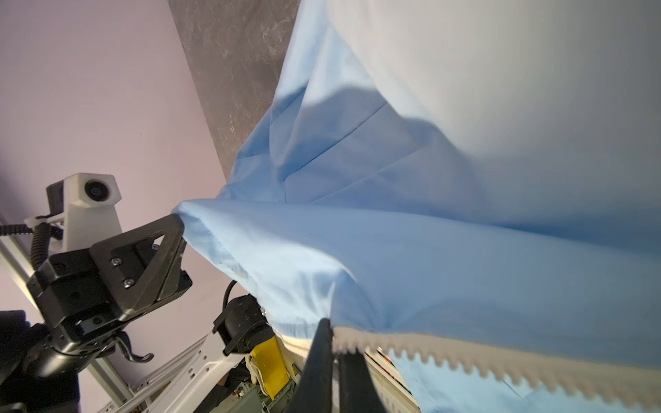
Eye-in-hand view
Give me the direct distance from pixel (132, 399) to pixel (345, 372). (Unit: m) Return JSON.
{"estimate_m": 0.869}
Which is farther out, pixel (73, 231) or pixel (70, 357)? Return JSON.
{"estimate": "pixel (73, 231)"}
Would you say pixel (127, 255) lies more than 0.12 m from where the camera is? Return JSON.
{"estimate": true}
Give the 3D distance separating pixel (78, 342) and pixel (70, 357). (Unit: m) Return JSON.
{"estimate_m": 0.015}
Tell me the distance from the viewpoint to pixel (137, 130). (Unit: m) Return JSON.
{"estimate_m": 0.504}
